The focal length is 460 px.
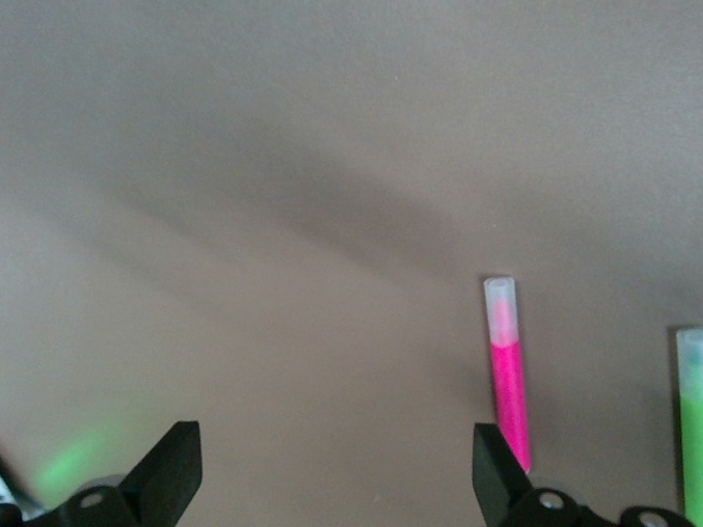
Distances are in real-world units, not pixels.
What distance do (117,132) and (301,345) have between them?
177 mm

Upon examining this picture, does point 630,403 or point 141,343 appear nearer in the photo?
point 630,403

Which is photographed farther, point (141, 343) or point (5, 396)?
point (5, 396)

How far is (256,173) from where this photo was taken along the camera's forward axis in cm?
27.3

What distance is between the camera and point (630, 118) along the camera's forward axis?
0.658ft

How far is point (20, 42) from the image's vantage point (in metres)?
0.294

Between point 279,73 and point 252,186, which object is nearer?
point 279,73

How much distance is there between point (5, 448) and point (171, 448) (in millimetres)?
489

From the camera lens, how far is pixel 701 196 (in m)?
0.202

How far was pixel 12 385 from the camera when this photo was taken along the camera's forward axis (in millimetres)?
437

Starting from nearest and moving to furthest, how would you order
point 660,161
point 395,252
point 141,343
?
1. point 660,161
2. point 395,252
3. point 141,343

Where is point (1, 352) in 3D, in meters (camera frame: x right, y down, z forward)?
(-0.315, 0.080, 0.422)

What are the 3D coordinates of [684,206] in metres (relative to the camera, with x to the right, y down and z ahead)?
(0.152, -0.026, 0.205)

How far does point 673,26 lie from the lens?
7.27 inches

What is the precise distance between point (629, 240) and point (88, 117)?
12.60 inches

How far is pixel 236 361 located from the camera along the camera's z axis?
331mm

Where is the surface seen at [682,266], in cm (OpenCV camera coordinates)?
(15.8, 0.1, 21.4)

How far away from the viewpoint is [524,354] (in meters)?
0.257

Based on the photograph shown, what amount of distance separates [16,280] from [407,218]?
12.95 inches

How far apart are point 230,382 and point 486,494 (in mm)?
247

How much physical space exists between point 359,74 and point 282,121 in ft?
0.165

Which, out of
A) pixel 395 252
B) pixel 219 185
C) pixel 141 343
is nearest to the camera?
pixel 395 252

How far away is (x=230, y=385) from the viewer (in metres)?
0.342
